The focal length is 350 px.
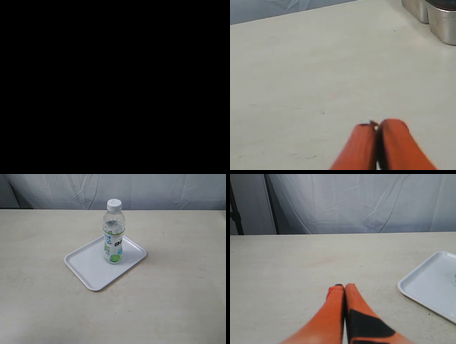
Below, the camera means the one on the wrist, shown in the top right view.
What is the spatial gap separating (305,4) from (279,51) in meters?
0.206

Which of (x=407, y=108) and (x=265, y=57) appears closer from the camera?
(x=407, y=108)

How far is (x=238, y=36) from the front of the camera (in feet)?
2.009

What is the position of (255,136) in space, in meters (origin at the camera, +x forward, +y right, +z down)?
(0.402, -0.094, 0.055)

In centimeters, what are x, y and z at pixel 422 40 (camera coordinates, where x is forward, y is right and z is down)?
(51.7, 12.1, -6.6)

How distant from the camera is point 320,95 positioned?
0.444m

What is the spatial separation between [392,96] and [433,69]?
0.242 ft

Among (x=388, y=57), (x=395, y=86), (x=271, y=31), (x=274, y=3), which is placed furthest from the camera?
(x=274, y=3)

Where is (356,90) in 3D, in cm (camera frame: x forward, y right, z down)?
(44.2, 1.7, 0.6)

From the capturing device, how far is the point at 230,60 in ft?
1.801

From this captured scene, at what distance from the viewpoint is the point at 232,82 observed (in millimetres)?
497

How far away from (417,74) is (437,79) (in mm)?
29

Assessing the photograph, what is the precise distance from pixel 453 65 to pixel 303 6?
0.378 metres

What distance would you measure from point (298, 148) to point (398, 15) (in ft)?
1.055

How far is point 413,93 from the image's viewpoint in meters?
0.419

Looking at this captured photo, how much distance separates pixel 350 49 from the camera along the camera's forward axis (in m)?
0.525

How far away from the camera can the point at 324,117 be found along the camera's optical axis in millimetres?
408

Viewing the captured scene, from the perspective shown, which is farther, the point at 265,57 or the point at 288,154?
the point at 265,57

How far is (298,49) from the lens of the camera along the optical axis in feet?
1.793

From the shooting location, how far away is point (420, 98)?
410 mm

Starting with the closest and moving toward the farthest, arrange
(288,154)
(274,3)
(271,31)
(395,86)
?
(288,154) < (395,86) < (271,31) < (274,3)

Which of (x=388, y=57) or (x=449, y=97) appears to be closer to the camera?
(x=449, y=97)

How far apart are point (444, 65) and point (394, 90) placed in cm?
8.3
